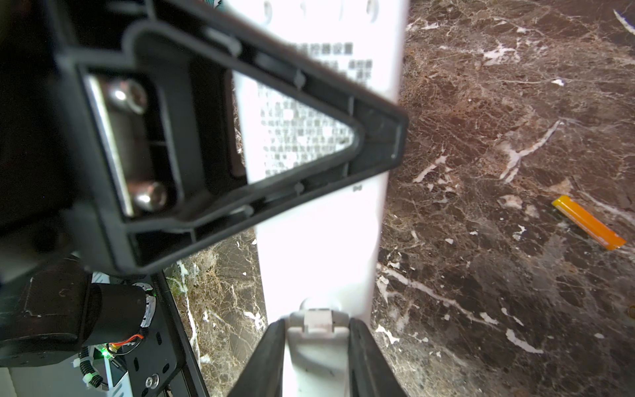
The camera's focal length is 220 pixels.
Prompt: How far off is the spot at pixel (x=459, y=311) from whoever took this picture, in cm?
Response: About 18.1 cm from the camera.

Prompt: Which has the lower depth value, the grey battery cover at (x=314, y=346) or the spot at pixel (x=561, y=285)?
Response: The grey battery cover at (x=314, y=346) is closer.

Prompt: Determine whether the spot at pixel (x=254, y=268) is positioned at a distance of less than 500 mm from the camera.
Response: Yes.

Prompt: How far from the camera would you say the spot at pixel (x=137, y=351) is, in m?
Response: Roughly 0.280 m.

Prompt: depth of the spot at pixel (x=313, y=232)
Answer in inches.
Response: Its depth is about 3.1 in.

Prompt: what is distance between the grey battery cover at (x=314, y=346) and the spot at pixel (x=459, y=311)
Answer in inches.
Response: Roughly 6.0 in in a straight line.

